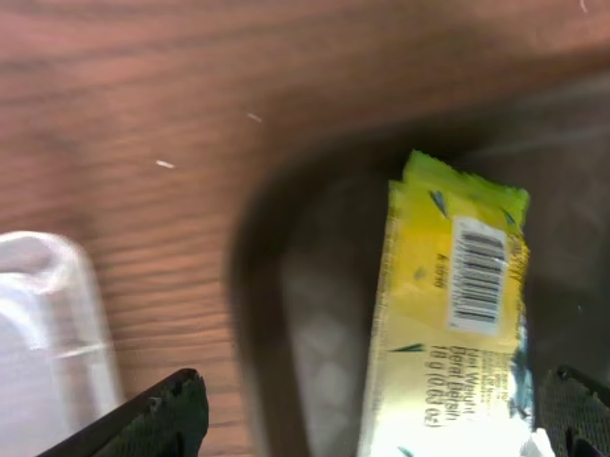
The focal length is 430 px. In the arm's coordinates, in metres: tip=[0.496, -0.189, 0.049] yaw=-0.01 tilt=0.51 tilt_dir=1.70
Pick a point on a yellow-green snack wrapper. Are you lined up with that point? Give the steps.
Yellow-green snack wrapper: at (448, 395)
Going straight down, the gripper lands at: (373, 364)
Error right in the picture ~ 0.021 m
Error up in the picture ~ -0.008 m
Picture right, in the arm's axes = (cos(yaw), sin(yaw)) = (cos(-0.01), sin(-0.01)) = (1.000, -0.010)
Picture up, in the arm's axes = (-sin(yaw), cos(yaw)) = (0.010, 1.000)
Move = error right * picture right + error up * picture up = 0.021 * (1.000, -0.010) + (-0.008) * (0.010, 1.000) = (0.021, -0.008) m
Target = tip + move = (0.496, -0.189) + (0.021, -0.008) = (0.517, -0.197) m
Length of the move = sqrt(0.021**2 + (-0.008)**2) = 0.022 m
Lined up (within 0.02 m)? 0.022 >= 0.02, so no
